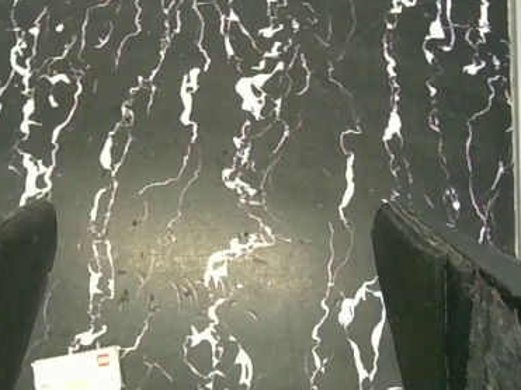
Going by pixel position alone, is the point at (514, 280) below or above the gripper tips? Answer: below
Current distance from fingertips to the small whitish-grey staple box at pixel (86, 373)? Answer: 28.2 centimetres
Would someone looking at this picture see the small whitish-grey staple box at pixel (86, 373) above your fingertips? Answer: no
